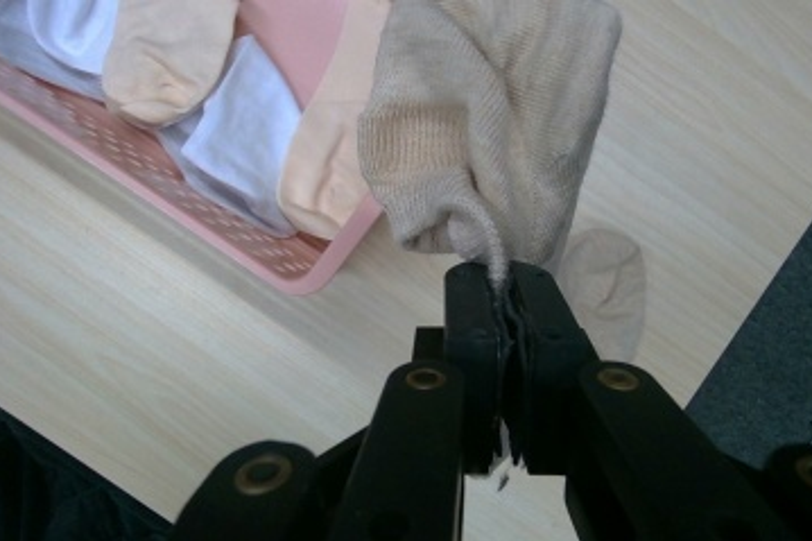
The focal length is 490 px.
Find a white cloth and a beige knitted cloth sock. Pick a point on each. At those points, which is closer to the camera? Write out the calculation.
White cloth: pixel (71, 23), depth ≈ 31.4 cm
Beige knitted cloth sock: pixel (480, 118), depth ≈ 11.1 cm
Compare the depths: 11.1 < 31.4
Closer to the camera: beige knitted cloth sock
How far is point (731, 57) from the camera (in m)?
0.33
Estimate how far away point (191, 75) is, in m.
0.30
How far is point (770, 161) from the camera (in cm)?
32.9
